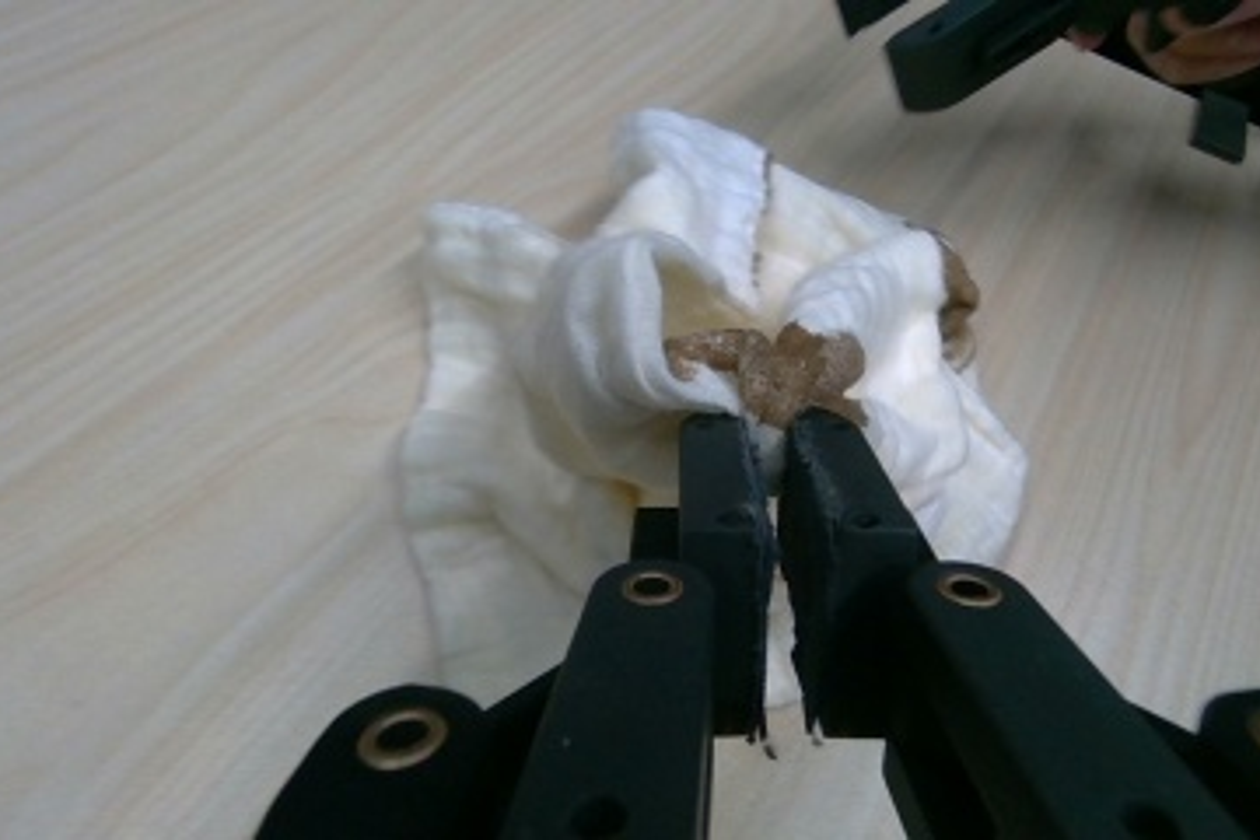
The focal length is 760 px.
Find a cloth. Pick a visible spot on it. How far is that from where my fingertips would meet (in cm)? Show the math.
Where the fingertips would meet: pixel (761, 470), depth ≈ 11.4 cm
Cloth: pixel (754, 302), depth ≈ 14.8 cm
Ahead = object depth - fingertip depth = 14.8 - 11.4 = 3.4 cm
Right of the fingertips ≈ 0.2 cm
Down from the fingertips ≈ -3.0 cm
Total distance = sqrt(ahead^2 + right^2 + down^2) = sqrt(3.4^2 + 0.2^2 + (-3.0)^2) = 4.5 cm
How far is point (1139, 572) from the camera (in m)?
0.189
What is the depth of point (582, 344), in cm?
12.5
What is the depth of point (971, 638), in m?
0.065
